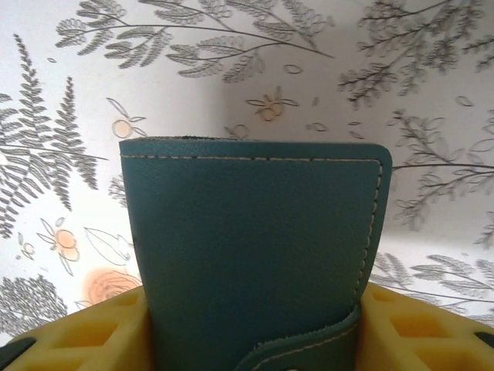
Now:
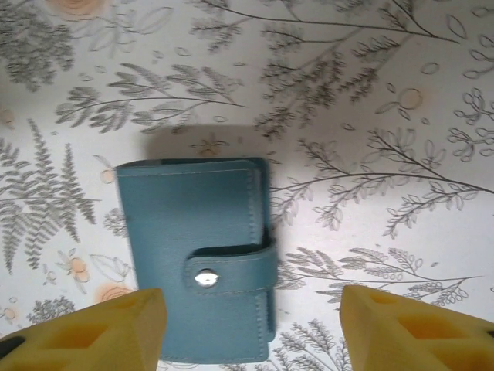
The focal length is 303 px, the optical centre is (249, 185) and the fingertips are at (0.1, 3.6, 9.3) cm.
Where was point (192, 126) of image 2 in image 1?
[252, 74]
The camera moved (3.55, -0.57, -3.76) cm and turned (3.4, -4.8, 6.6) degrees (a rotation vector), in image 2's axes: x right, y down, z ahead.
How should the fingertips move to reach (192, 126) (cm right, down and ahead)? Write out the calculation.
Match in image 1: (252, 74)
Lens distortion: small
With the camera's turn undone = (252, 74) rotated by (-3.4, 4.8, -6.6) degrees = (266, 93)
Disparity in x = 266 - 192 = 74 px
Pixels from centre = 266 - 249 = 17 px
Depth = (focal length * move right - pixels from centre * move ahead) / disparity = (303 * 3.55 - 17 * (-3.76)) / 74 = (1075.65 - (-63.92)) / 74 = 1139.57 / 74 = 15.4 cm
Right of the camera = (x - centre x) * depth / focal length = (192 - 249) * 15.4 / 303 = -2.9 cm
Down from the camera = (y - centre y) * depth / focal length = (126 - 185) * 15.4 / 303 = -3.0 cm
Offset = (right, down, depth) - fingertips = (-2.9, -3.0, 15.4) - (0.1, 3.6, 9.3) = (-3.0, -6.6, 6.1) cm
Would closing now pinch that exact spot? no
